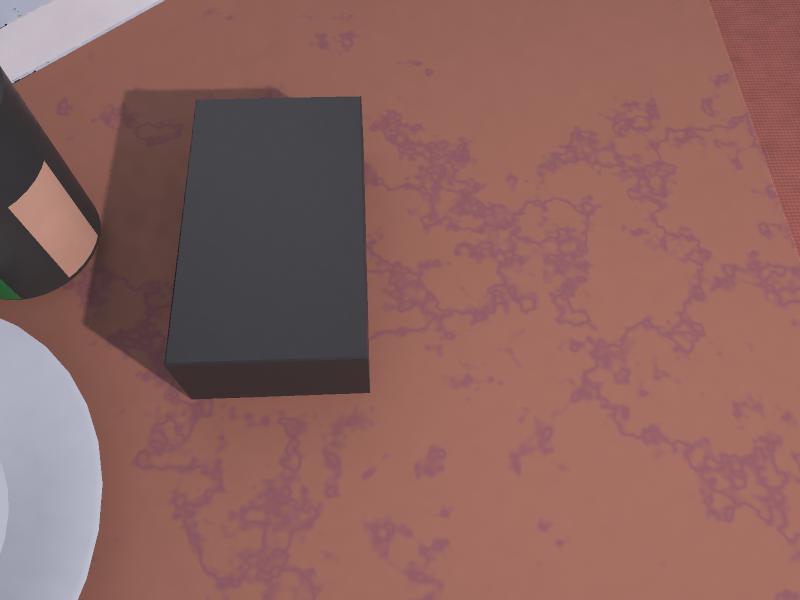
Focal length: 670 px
depth reading for the box seen at x=272, y=251: 29.5 centimetres
point x=168, y=264 camera depth: 34.2 centimetres
Euclidean distance the box seen at x=272, y=251 to point x=213, y=389: 6.7 centimetres
point x=165, y=274 depth (from camera): 33.9 centimetres
